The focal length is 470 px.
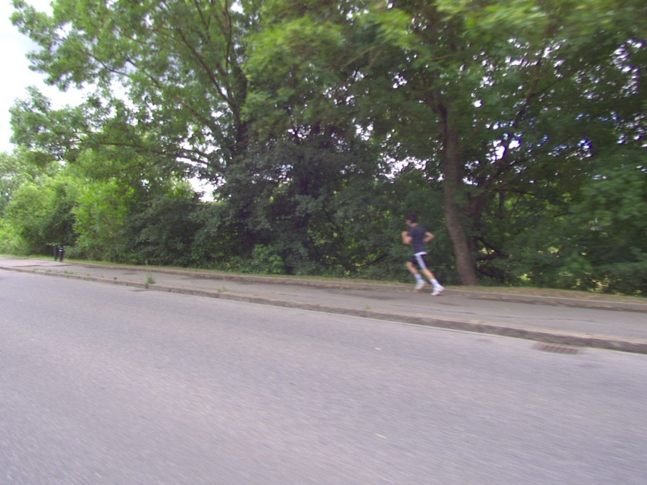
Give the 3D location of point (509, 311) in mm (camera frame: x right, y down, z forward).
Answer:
(2943, 1059, 7681)

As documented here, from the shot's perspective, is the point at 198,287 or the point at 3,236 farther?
the point at 3,236

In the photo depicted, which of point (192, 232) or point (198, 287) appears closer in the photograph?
point (198, 287)

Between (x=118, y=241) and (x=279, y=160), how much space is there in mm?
11905

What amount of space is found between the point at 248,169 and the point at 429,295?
8137 millimetres

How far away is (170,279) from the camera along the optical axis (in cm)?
1390

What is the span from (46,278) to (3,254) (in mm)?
1692

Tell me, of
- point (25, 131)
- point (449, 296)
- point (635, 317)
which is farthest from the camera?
point (25, 131)

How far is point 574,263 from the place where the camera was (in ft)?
35.6

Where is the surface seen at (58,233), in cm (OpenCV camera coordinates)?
(-1538, -48, 2597)

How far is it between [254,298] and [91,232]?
17.8 metres

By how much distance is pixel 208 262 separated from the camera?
17408 mm

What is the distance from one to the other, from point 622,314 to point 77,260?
2207 cm

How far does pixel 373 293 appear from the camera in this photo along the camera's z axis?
994cm

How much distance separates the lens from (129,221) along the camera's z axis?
19.8 metres

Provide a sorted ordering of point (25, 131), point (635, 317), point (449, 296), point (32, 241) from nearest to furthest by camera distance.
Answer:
1. point (635, 317)
2. point (449, 296)
3. point (25, 131)
4. point (32, 241)

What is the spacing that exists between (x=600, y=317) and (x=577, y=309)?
74 cm

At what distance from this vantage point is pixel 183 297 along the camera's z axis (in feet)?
34.4

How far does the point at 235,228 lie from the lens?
1775cm

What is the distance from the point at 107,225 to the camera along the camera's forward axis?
858 inches

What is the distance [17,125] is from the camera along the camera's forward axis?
15.2 meters

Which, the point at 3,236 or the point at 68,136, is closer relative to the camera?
the point at 68,136

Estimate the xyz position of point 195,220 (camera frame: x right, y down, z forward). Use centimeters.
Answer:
(-533, -87, 1903)
